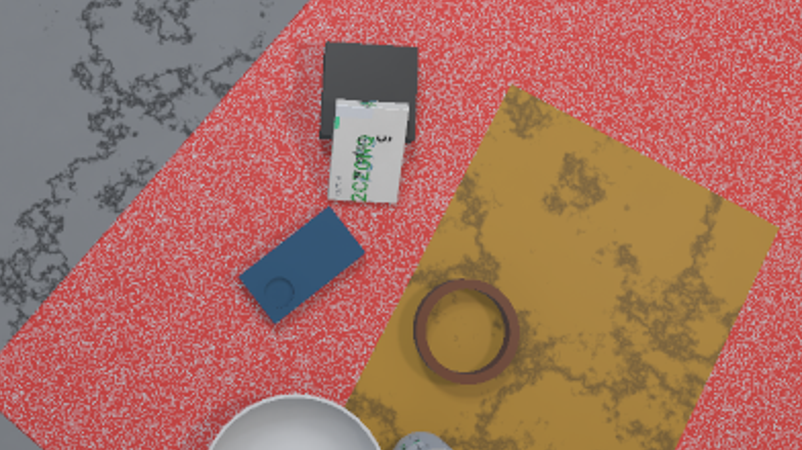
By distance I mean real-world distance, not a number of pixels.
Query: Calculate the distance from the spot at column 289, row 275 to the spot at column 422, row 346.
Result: 135 mm
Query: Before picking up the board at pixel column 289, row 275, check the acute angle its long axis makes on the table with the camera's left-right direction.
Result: 38°
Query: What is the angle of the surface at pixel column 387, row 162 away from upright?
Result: 52°
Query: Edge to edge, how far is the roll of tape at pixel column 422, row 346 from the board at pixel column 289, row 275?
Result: 68 mm
